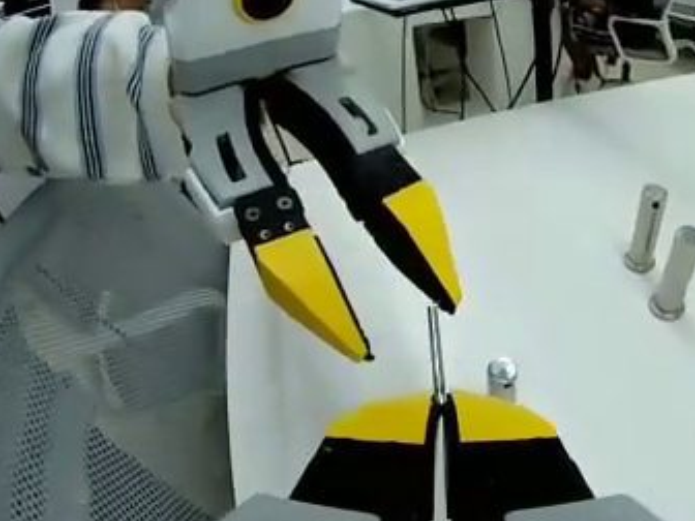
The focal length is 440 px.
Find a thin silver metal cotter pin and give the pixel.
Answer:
[433, 352]

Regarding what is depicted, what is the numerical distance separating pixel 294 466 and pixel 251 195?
15.8cm

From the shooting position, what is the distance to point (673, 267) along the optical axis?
0.21 m

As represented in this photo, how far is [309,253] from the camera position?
14.3cm

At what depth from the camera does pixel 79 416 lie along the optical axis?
0.26 m

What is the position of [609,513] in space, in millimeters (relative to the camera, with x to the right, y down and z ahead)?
(37, 41, 51)

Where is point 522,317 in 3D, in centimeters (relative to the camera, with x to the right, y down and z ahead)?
(11.3, 4.0, 27.2)

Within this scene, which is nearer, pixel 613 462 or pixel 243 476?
pixel 613 462

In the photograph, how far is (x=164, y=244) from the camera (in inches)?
14.72

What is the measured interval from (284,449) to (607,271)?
0.818 feet

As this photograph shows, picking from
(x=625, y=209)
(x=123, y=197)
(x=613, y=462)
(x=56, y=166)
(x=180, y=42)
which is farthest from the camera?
(x=123, y=197)

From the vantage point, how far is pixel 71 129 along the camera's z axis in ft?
0.78

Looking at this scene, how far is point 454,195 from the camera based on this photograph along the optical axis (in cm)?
40.2

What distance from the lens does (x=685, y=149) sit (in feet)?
1.21

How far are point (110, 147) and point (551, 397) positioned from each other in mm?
304

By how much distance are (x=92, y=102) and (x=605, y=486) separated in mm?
360

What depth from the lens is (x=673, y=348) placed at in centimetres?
21.4

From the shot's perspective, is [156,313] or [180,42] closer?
[180,42]
